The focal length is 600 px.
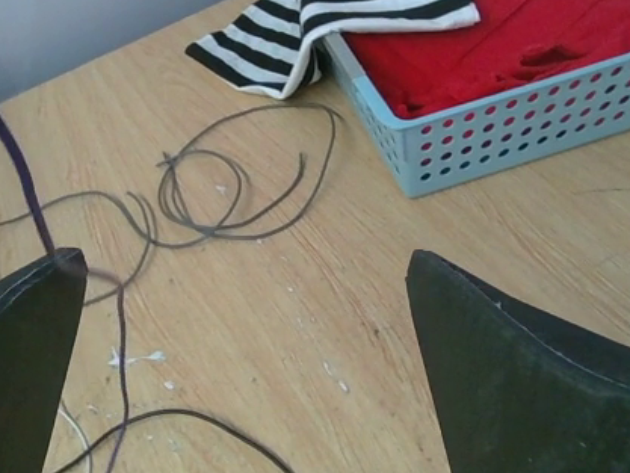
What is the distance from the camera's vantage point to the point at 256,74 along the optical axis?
0.569 m

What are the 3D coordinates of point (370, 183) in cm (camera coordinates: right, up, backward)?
(4.3, 4.2, -46.5)

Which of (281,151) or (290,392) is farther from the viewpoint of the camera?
(281,151)

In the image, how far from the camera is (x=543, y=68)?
1.354 feet

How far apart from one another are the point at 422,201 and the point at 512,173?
7.1cm

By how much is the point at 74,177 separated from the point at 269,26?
26.0 cm

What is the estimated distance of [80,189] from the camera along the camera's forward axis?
507 mm

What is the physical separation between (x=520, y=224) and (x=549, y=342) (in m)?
0.349

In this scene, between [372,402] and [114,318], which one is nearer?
[372,402]

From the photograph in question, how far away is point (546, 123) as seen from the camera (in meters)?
0.424

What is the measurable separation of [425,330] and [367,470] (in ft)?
0.710

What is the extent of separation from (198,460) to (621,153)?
364mm

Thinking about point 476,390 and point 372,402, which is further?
point 372,402

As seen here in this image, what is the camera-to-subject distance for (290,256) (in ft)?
1.414

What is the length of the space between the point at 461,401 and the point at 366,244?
314mm

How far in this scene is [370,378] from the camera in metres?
0.366

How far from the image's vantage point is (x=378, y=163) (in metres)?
0.479

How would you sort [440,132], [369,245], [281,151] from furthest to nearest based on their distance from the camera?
1. [281,151]
2. [369,245]
3. [440,132]

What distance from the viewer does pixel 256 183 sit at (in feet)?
1.582

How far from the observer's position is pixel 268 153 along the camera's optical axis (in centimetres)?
50.5

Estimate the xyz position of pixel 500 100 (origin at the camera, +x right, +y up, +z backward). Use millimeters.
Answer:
(120, 89, -390)

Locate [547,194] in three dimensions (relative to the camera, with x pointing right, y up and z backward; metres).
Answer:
(0.165, 0.031, -0.436)

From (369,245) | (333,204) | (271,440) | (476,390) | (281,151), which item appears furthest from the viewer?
(281,151)
